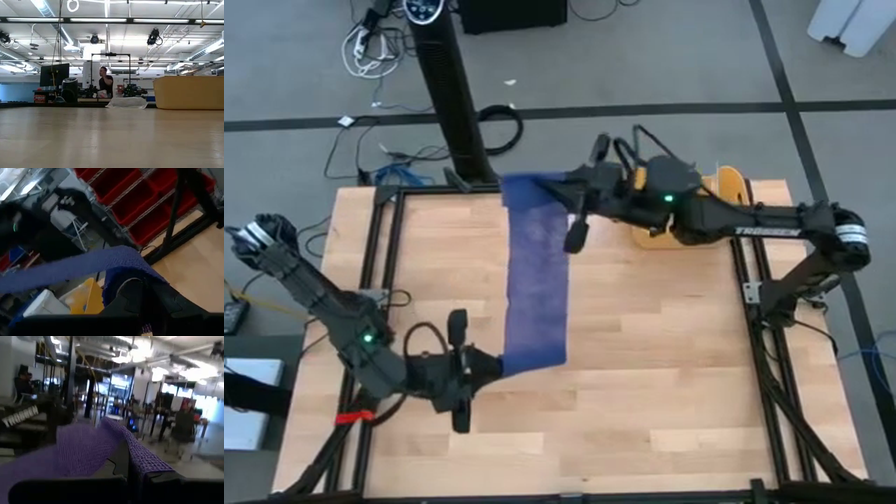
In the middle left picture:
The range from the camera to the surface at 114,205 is 1.920 metres.
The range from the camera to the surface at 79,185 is 4.542 metres.
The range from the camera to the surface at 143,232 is 2.036 metres.
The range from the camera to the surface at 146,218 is 1.991 metres.
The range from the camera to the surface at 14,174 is 4.205 metres.
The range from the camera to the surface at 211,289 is 0.409 metres.
